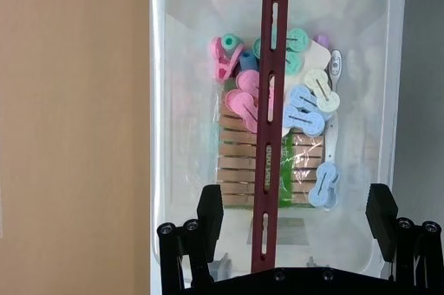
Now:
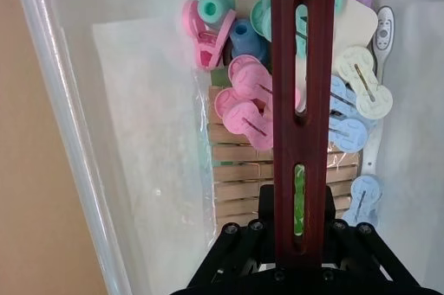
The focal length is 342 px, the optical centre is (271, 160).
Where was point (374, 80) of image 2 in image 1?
[328, 88]
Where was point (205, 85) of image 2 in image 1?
[219, 90]
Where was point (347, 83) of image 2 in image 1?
[311, 91]
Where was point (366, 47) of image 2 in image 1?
[323, 70]
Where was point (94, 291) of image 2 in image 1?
[95, 285]
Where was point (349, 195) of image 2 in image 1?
[316, 177]
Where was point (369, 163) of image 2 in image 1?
[330, 156]
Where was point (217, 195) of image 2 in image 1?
[219, 165]
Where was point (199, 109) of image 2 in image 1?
[213, 106]
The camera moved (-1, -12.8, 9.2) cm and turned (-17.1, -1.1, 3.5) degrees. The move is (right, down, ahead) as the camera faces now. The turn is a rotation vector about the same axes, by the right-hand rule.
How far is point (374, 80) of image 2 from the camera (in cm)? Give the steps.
Same point in image 1: (328, 88)
Lens distortion: small
Corrected for the turn = (328, 88) rotated by (17.1, 1.1, -3.5) degrees = (334, -34)
Shift in y = -34 - 80 = -114 px
Pixels from centre = -34 - 160 = -194 px
Depth = (focal length * move down - pixels from centre * move ahead) / shift = (342 * (-12.8) - (-194) * 9.2) / (-114) = (-4377.6 - (-1784.8)) / (-114) = -2592.8 / (-114) = 22.7 cm
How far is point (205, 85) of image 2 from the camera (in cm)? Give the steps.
Same point in image 1: (219, 90)
Lens distortion: small
Corrected for the turn = (219, 90) rotated by (17.1, 1.1, -3.5) degrees = (212, -23)
Shift in y = -23 - 85 = -108 px
Pixels from centre = -23 - 160 = -183 px
Depth = (focal length * move down - pixels from centre * move ahead) / shift = (342 * (-12.8) - (-183) * 9.2) / (-108) = (-4377.6 - (-1683.6)) / (-108) = -2694 / (-108) = 24.9 cm
